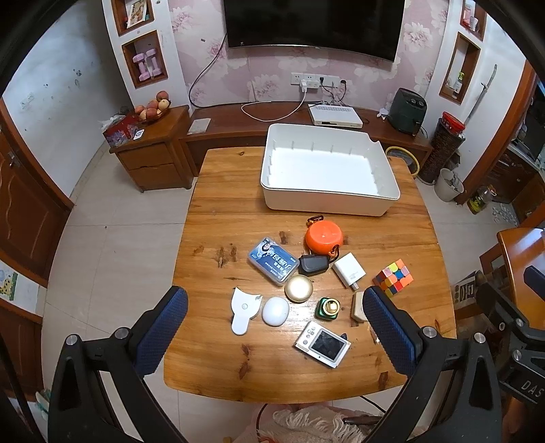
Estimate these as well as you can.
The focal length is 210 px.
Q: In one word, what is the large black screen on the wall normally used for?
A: Viewing
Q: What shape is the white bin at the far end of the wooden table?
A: It is rectangular with rounded corners.
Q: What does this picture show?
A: It shows a room seen from above, with black gripper parts at the edges and a wooden table holding a white bin and an assortment of small objects.
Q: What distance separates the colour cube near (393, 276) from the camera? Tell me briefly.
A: Estimated at 33.9 cm.
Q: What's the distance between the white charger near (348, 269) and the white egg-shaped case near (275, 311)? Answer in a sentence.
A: I'd say 15.9 cm.
